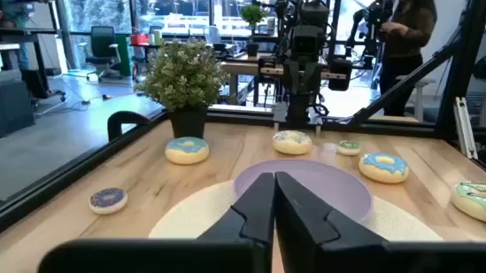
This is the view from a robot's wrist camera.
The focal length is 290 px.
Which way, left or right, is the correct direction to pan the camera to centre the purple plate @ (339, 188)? right
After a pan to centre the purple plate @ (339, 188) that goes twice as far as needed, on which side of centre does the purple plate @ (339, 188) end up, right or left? left
